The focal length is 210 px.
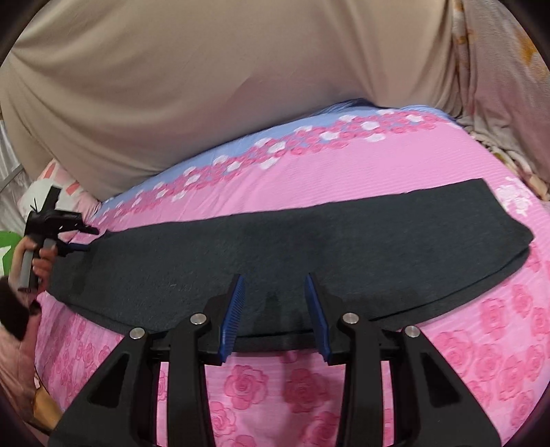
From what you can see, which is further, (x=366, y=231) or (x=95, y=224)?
(x=95, y=224)

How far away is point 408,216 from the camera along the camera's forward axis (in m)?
0.173

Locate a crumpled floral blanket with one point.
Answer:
[501,85]

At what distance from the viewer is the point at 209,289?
0.632ft

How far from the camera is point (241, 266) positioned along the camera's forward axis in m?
0.200

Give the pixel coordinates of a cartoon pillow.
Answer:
[55,178]

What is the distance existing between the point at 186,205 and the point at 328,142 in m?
0.270

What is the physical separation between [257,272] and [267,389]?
0.103 metres

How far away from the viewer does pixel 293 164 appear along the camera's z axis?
321 mm

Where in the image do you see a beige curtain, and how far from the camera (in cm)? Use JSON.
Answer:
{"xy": [188, 78], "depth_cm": 32.2}

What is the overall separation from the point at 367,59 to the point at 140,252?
0.537 meters

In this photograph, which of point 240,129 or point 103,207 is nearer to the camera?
point 240,129

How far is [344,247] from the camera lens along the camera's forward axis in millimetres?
174

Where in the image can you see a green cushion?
[7,243]

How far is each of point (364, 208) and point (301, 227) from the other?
67mm

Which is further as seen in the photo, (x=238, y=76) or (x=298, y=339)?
(x=238, y=76)

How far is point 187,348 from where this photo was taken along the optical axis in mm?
59

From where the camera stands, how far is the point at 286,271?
0.179 m

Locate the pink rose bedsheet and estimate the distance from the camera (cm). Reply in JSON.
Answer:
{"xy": [343, 178], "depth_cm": 25.6}

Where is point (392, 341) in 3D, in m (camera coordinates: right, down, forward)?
(0.047, 0.046, 0.064)

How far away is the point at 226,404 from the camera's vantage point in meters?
0.111

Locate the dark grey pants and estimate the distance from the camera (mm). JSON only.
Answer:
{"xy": [309, 247], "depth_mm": 188}

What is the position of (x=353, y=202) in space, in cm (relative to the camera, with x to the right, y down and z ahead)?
(8.6, -2.4, 21.4)
